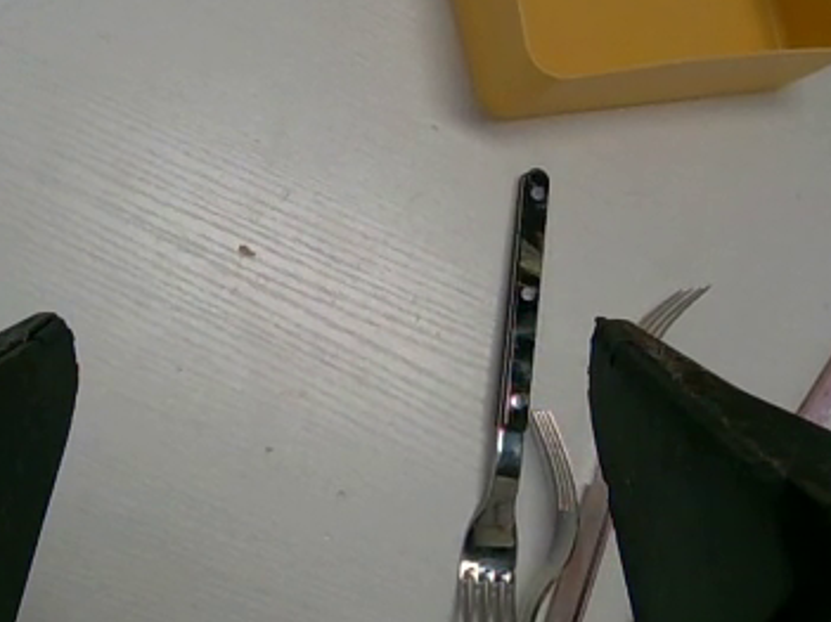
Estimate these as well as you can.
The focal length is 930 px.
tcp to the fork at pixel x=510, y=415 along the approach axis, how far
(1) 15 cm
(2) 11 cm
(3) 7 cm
2
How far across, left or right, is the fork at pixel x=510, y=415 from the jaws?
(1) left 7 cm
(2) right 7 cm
2
